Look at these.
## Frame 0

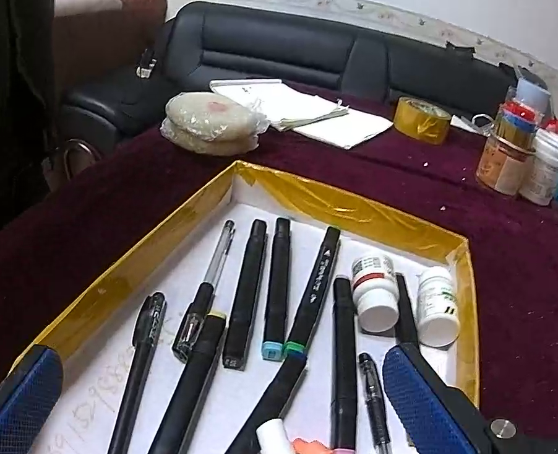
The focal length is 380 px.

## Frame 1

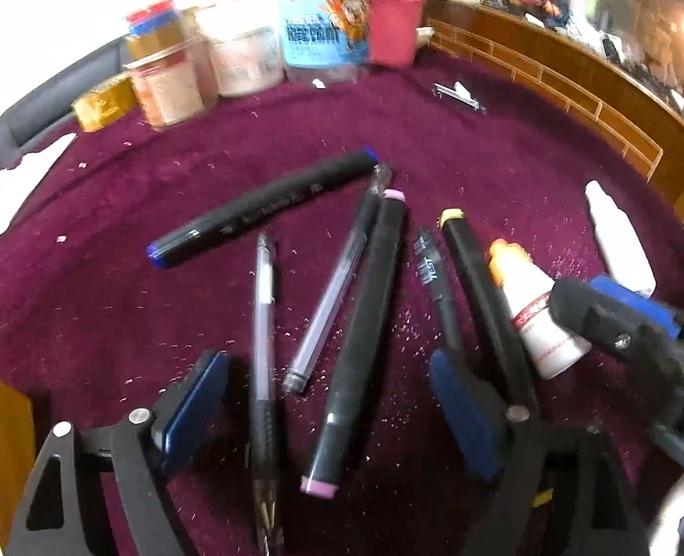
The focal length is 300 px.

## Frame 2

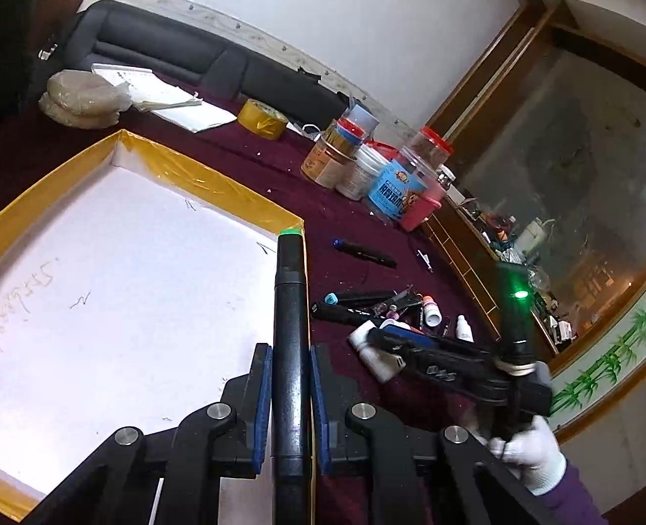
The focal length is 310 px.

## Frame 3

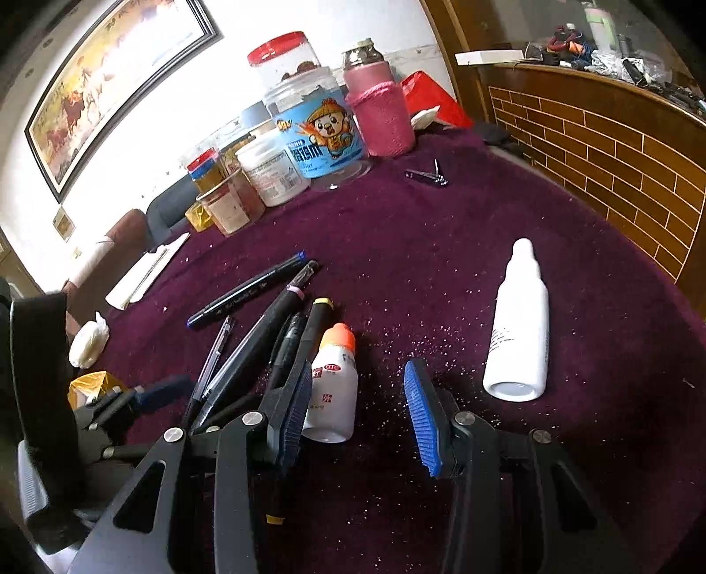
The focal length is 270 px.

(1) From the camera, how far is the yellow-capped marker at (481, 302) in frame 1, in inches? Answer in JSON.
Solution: {"estimate_in": 4.8}
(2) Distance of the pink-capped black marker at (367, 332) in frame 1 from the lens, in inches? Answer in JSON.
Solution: {"estimate_in": 4.6}
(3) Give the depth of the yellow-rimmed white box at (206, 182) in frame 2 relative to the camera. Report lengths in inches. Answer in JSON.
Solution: {"estimate_in": 11.0}
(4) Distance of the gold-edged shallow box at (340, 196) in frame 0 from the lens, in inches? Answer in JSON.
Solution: {"estimate_in": 13.3}
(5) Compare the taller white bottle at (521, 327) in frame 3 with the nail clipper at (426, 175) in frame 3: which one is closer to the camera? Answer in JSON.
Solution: {"estimate": "taller white bottle"}
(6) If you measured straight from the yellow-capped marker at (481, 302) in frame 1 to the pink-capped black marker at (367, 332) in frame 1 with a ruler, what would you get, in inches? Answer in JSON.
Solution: {"estimate_in": 2.0}
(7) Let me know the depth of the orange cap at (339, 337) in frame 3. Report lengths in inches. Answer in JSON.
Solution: {"estimate_in": 5.9}
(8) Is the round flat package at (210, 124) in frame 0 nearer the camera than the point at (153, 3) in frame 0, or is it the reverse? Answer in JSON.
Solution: {"estimate": "round flat package at (210, 124) in frame 0"}
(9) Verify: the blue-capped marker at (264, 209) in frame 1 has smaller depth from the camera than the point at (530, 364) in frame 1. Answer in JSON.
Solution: {"estimate": false}
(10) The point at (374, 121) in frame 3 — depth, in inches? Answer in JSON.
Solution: {"estimate_in": 12.1}
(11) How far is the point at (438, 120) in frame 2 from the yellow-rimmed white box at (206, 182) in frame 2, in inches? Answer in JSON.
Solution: {"estimate_in": 70.3}
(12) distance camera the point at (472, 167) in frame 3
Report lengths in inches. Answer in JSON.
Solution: {"estimate_in": 8.2}
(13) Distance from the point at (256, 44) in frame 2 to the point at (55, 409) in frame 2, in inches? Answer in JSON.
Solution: {"estimate_in": 71.1}
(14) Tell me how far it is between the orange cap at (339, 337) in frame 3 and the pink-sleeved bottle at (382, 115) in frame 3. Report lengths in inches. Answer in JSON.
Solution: {"estimate_in": 12.0}
